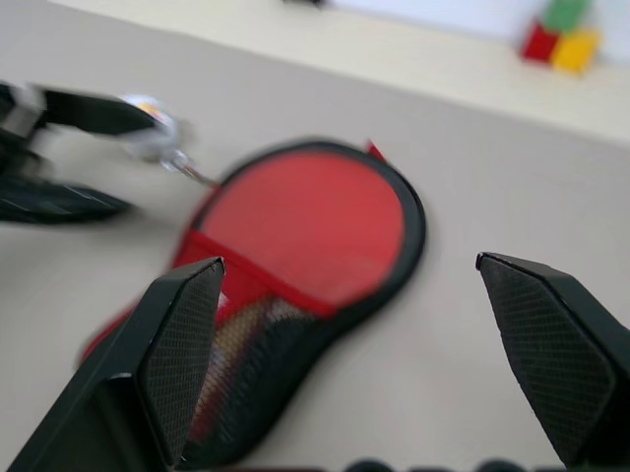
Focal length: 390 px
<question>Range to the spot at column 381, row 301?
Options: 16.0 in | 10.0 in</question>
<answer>10.0 in</answer>
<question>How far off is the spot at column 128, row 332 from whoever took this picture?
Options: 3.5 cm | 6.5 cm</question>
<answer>6.5 cm</answer>
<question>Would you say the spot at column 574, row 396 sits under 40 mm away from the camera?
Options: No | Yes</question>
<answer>No</answer>
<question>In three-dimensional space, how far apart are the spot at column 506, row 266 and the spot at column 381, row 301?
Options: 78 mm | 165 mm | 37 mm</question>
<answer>165 mm</answer>
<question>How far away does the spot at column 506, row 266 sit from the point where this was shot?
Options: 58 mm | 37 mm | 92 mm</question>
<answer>92 mm</answer>
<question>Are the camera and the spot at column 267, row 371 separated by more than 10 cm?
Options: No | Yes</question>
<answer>Yes</answer>
